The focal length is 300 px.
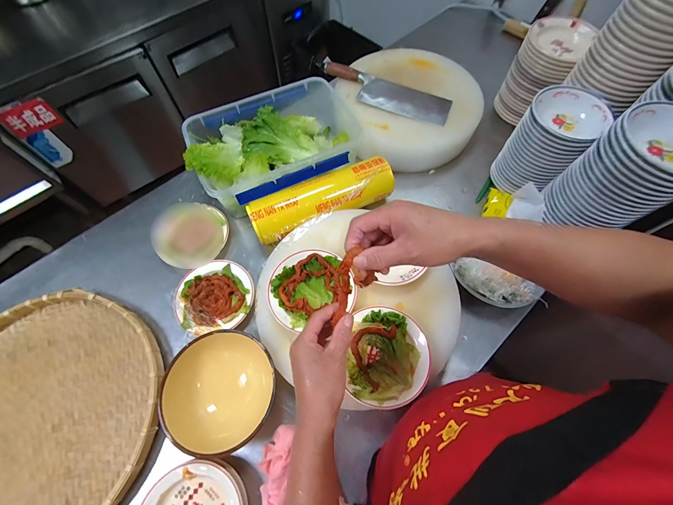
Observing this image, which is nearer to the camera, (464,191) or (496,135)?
(464,191)

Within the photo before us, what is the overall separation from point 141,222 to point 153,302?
0.21 meters

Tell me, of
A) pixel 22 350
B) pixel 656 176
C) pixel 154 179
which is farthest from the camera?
pixel 154 179

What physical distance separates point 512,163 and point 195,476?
0.84 m

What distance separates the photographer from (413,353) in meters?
0.48

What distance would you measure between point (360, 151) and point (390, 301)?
0.40 meters

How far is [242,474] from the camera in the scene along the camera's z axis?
487 mm

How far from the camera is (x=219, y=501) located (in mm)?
453

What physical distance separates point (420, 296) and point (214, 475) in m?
0.44

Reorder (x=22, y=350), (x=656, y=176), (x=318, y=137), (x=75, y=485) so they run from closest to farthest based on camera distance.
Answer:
(x=656, y=176), (x=75, y=485), (x=22, y=350), (x=318, y=137)

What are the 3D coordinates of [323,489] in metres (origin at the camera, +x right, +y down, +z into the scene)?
(-0.013, 0.220, 0.274)

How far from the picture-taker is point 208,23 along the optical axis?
1.58m

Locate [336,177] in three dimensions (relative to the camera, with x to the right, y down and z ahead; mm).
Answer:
(0, -163, 640)

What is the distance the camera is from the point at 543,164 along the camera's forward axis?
0.60 m

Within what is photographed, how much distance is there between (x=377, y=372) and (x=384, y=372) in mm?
12

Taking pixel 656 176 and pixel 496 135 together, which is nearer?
pixel 656 176

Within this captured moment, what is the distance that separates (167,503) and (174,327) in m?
0.28

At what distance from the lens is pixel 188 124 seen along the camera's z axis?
0.63m

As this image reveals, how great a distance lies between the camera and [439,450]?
0.26 meters

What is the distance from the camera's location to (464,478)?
218 mm

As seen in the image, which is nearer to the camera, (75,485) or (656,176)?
(656,176)

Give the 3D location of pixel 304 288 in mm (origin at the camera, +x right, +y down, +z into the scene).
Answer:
(-57, 65, 528)

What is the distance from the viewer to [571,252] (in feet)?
0.89
